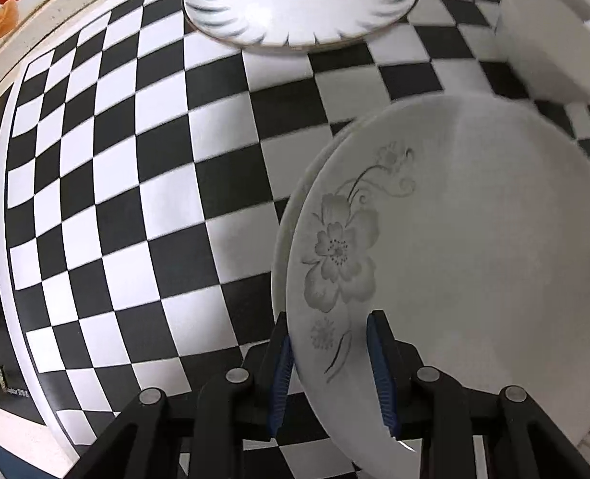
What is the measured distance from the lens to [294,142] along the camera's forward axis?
0.541ft

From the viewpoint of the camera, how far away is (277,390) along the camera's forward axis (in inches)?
3.08

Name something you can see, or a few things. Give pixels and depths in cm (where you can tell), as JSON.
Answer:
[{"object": "grey flower", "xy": [336, 251], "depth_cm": 12.0}, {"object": "counter", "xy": [145, 184], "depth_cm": 17.0}, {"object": "white bowl", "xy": [554, 45]}]

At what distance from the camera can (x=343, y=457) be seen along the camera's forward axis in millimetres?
155

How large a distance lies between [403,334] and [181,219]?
0.139m

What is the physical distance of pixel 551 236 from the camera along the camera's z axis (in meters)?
0.129

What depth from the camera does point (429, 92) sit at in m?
0.160

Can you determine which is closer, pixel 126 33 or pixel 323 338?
pixel 323 338

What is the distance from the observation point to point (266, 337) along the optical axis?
0.161 metres

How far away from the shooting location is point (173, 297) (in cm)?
16.6

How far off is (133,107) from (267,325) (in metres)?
0.176

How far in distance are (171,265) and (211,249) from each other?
0.093ft

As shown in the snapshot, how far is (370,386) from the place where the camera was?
4.49 inches

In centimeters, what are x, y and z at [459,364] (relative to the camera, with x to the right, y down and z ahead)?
(8.8, 6.9, 13.3)

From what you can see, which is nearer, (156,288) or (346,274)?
(346,274)

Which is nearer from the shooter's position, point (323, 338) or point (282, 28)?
point (323, 338)

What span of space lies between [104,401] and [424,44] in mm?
355

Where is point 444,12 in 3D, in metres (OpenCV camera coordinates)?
(0.113, -0.186, 0.162)
